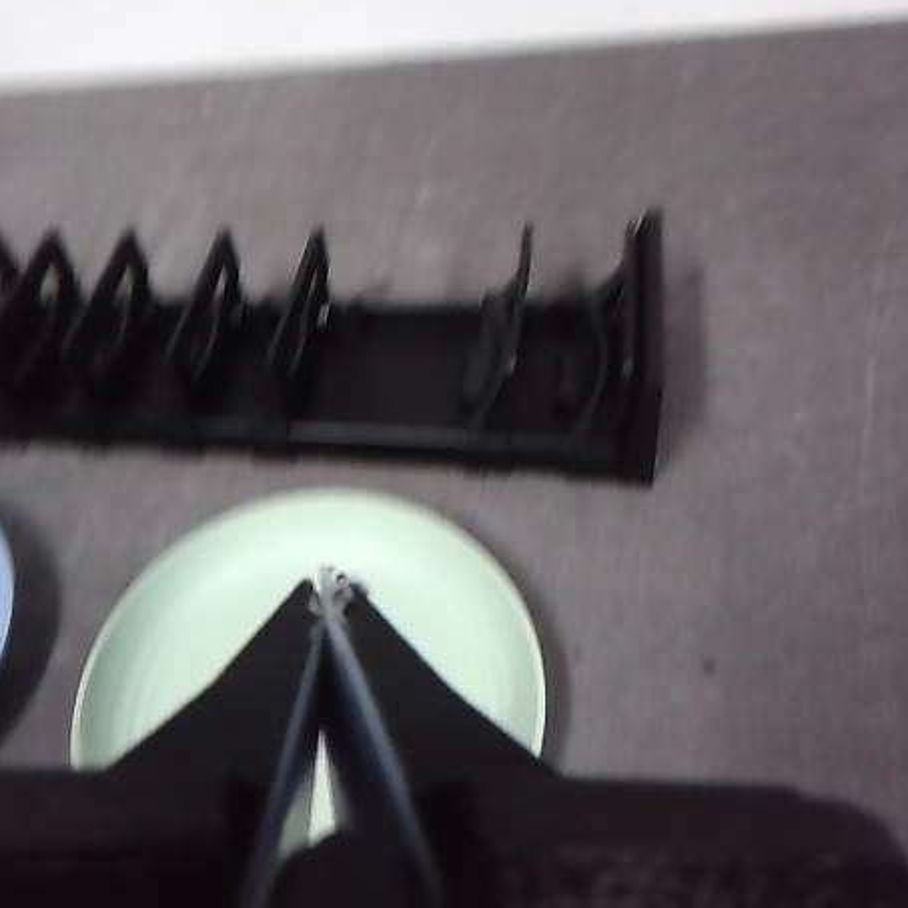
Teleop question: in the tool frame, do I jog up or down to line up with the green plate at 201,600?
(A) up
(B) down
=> B
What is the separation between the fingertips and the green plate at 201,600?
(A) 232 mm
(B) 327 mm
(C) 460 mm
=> B
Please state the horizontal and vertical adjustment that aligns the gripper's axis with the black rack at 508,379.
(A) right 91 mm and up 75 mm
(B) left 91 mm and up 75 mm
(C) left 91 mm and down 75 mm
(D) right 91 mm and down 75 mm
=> D
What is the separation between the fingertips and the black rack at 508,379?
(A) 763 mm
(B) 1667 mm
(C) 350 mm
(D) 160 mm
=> C
